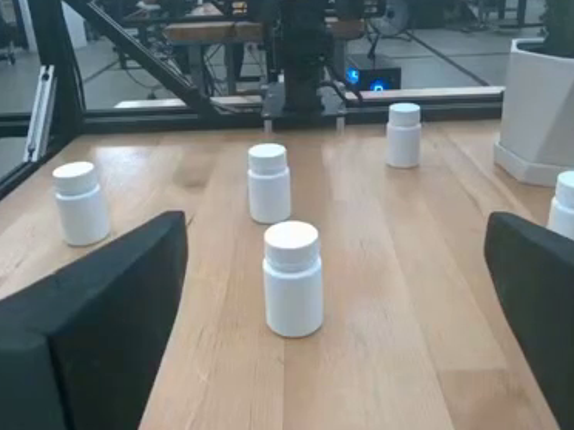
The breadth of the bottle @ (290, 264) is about 38 mm.
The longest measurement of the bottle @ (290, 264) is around 77 mm.
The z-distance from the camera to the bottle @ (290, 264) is 323 mm.
